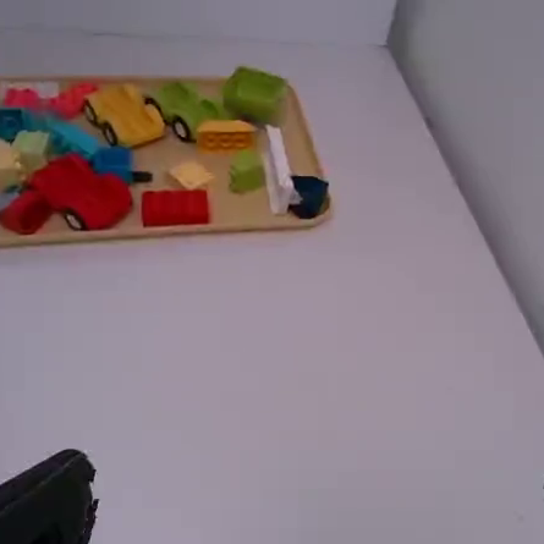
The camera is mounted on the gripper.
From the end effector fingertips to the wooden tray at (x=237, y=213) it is 433 mm.
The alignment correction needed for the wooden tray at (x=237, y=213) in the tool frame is 88 mm to the left and 65 mm down.
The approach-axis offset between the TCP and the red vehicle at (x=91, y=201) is 370 mm.
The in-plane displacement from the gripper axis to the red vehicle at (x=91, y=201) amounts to 216 mm to the left and 39 mm down.
